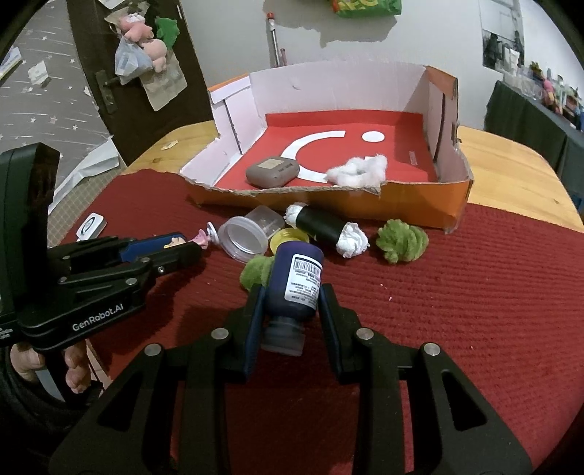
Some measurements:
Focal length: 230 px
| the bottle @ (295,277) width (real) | 25 millimeters |
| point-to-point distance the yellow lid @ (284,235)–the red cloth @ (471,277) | 153 millimeters |
